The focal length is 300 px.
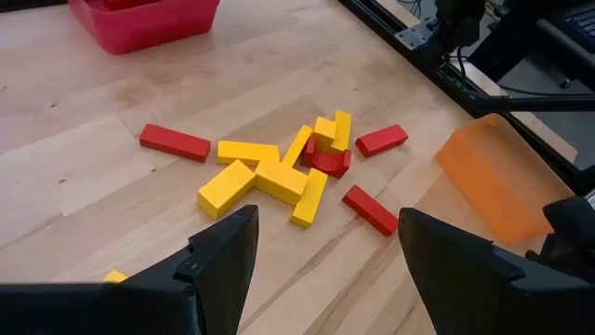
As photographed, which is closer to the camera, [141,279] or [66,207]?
[141,279]

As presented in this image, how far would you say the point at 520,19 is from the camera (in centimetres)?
94.5

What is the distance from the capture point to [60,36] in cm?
39.1

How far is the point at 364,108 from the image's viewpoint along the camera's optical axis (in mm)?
505

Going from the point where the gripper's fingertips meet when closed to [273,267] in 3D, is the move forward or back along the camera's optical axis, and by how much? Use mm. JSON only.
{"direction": "forward", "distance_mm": 213}

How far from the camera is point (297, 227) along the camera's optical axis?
35.5 centimetres

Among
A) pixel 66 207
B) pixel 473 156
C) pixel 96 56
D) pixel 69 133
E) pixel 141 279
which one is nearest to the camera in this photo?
pixel 141 279

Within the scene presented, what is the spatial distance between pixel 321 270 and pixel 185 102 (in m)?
0.274

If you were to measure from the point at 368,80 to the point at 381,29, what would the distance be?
0.547 ft

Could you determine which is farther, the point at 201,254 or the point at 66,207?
the point at 66,207

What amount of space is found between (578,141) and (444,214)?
234.6 cm

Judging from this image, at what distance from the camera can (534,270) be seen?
0.202 feet

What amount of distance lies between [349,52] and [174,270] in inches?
22.95

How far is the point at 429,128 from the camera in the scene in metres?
0.530

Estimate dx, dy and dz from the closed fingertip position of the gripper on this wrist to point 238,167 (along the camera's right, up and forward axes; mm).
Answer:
(-80, 22, 230)

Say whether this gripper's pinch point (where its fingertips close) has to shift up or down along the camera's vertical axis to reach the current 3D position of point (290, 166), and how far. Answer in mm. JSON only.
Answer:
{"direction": "up", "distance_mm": 24}

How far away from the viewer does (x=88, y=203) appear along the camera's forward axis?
11.77 inches

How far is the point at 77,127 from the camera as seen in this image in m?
0.336

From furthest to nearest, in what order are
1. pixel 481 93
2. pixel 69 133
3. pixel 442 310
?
pixel 481 93, pixel 69 133, pixel 442 310

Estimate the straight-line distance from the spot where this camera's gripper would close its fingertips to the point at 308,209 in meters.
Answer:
0.246

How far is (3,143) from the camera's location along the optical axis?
303 millimetres

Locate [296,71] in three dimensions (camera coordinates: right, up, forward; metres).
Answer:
(-0.007, 0.165, 0.501)

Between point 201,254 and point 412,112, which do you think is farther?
point 412,112

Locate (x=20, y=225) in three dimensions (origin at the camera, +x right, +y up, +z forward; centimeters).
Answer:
(-25.5, -5.0, 27.2)

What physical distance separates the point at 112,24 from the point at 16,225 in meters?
0.249

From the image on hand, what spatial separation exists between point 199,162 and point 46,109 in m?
0.177

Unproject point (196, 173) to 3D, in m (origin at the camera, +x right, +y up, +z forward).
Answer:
(-0.121, -0.004, 0.352)
